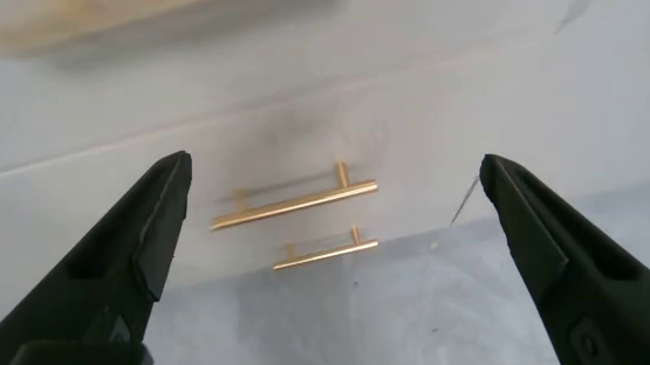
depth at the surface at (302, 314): 28in
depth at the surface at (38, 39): 6in
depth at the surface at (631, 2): 9in
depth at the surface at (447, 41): 8in
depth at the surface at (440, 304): 27in
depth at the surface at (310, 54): 8in
